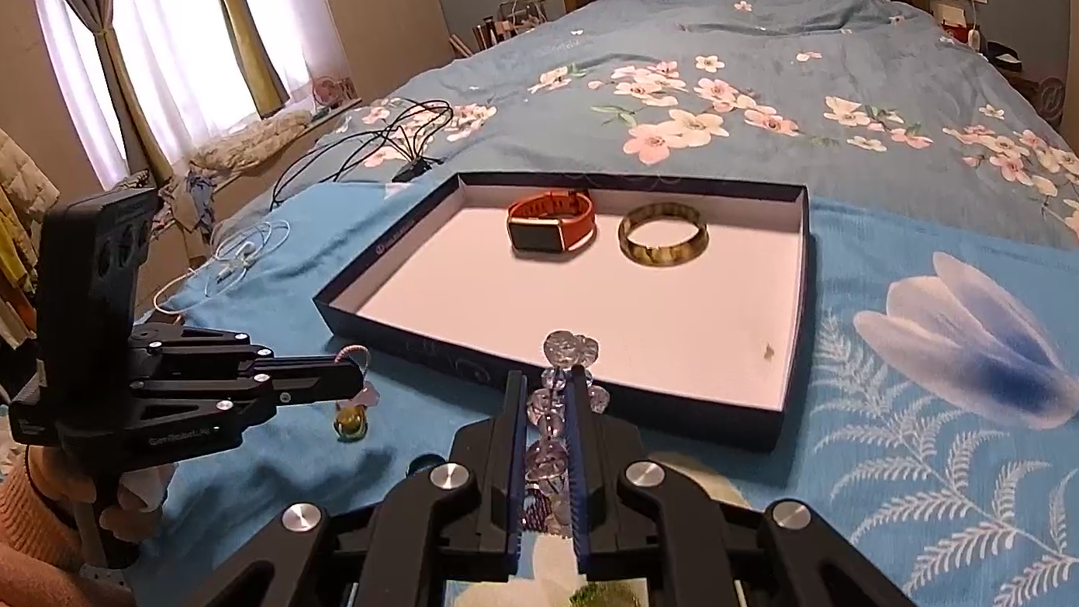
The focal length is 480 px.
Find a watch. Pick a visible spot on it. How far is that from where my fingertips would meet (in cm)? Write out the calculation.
Where the fingertips would meet: pixel (545, 399), depth ≈ 12.9 cm
Watch: pixel (554, 223), depth ≈ 32.6 cm
Forward = object depth − fingertip depth = 32.6 − 12.9 = 19.7 cm
Right of the fingertips ≈ 0.7 cm
Down from the fingertips ≈ -6.7 cm
Distance = √(forward² + right² + down²) = √(19.7² + 0.7² + (-6.7)²) = 20.8 cm
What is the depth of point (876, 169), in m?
0.47
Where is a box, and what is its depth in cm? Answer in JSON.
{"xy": [700, 345], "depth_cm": 24.1}
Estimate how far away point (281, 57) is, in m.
2.27
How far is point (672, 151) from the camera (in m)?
0.56
